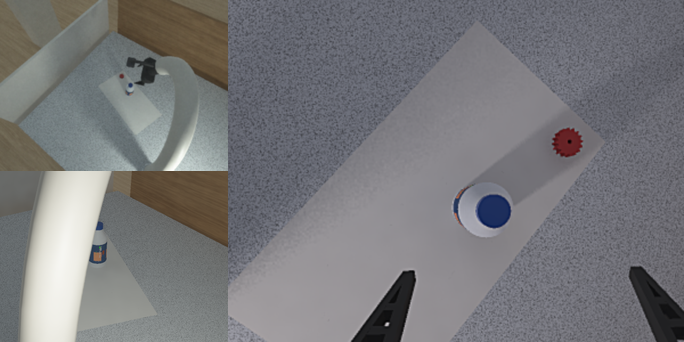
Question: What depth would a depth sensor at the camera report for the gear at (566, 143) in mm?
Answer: 444 mm

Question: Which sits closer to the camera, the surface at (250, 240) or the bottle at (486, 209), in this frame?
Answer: the bottle at (486, 209)

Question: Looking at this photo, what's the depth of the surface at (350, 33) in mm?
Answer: 449 mm

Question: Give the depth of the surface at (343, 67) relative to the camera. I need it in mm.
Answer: 446 mm

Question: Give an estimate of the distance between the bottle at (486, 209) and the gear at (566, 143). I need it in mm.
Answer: 185 mm

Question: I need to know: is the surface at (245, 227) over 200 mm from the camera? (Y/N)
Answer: Y

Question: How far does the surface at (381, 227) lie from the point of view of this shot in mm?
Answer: 436 mm

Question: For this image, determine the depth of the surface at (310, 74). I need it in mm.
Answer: 442 mm

